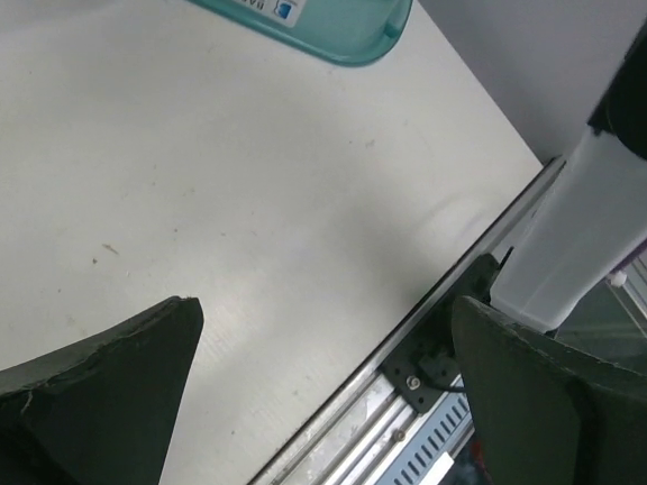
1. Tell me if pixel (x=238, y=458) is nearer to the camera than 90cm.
Yes.
